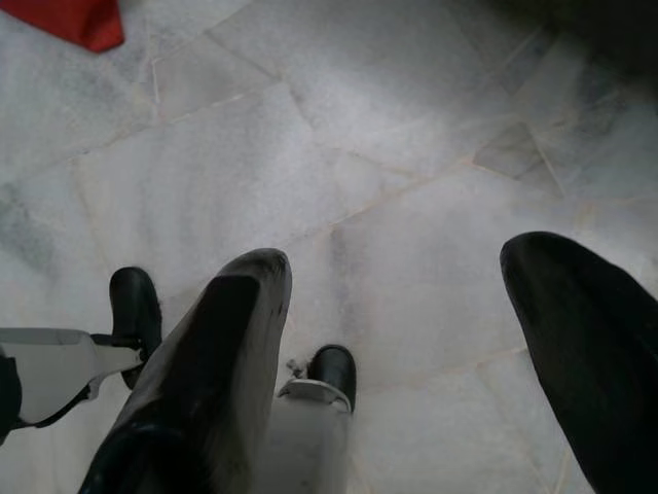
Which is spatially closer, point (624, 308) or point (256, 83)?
point (624, 308)

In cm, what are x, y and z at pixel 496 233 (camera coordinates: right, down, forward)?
(25.3, -1.2, 60.7)

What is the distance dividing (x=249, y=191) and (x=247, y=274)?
0.588 metres

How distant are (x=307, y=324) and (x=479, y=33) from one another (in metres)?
0.512

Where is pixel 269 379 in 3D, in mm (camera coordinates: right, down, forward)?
(-11, 27, 83)

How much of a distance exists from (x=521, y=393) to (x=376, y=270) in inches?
10.90

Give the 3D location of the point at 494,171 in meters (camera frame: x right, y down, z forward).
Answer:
(0.252, -0.104, 0.612)

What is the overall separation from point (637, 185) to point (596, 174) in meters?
0.059

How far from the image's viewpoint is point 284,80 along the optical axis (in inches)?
25.53

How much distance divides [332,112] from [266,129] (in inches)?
4.17

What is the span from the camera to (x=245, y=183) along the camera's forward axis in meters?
0.649

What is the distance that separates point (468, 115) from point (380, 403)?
452 mm

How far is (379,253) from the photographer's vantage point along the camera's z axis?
2.047 feet

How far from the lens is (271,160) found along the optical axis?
0.647 metres

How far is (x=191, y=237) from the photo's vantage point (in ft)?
2.147

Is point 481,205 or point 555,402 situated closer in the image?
point 555,402

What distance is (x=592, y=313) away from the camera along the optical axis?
6.6 centimetres

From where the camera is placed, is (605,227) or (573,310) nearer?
(573,310)

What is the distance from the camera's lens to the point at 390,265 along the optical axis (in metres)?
0.622

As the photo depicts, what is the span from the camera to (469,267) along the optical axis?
60.9 cm

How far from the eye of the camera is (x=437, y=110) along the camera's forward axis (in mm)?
624
